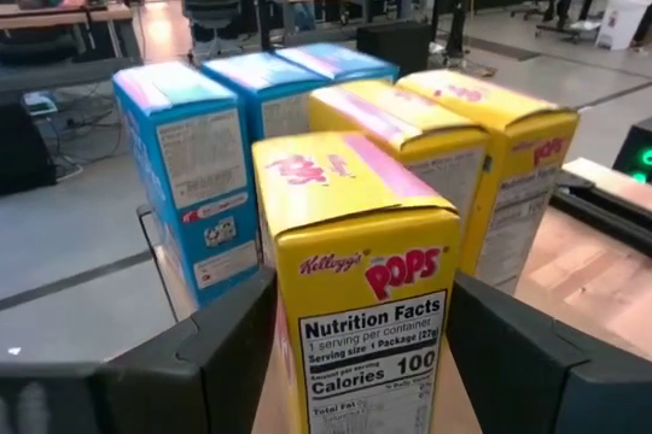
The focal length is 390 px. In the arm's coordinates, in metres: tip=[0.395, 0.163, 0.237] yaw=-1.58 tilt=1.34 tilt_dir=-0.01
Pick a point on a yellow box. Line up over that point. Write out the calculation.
Yellow box: at (356, 277)
Spot straight below the gripper: (364, 288)
Gap right in the image: about -0.004 m
Gap up in the image: about -0.016 m (measured in the arm's xy plane; from this camera angle, the point appears above the landing spot)
Image right, in the arm's axes = (cos(yaw), sin(yaw)) = (cos(-1.58), sin(-1.58)) = (-0.009, -1.000)
Image up, in the arm's axes = (-sin(yaw), cos(yaw)) = (1.000, -0.009)
Move = gap right * image right + gap up * image up = -0.004 * (-0.009, -1.000) + (-0.016) * (1.000, -0.009) = (-0.016, 0.004) m
Goal = tip + move = (0.395, 0.163) + (-0.016, 0.004) = (0.379, 0.167) m
Distance to move = sqrt((-0.016)^2 + 0.004^2) = 0.016 m
Lined up before moving (within 0.02 m)? 0.016 < 0.02, so yes
